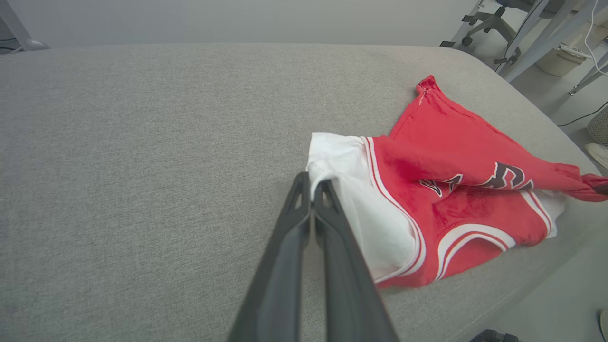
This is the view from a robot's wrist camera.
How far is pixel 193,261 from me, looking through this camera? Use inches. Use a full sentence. The camera sees pixel 193,261 at a depth of 7 inches.
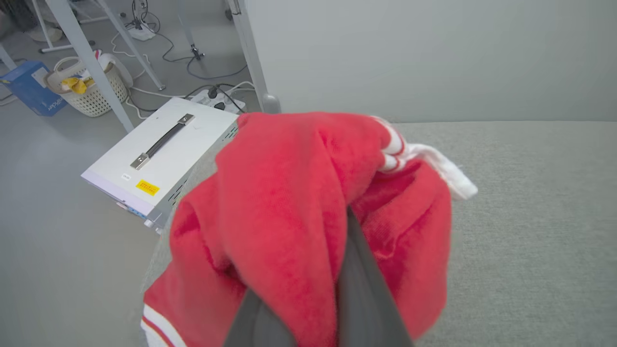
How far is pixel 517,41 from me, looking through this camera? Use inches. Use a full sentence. The camera sees pixel 517,41 at a depth of 14 inches.
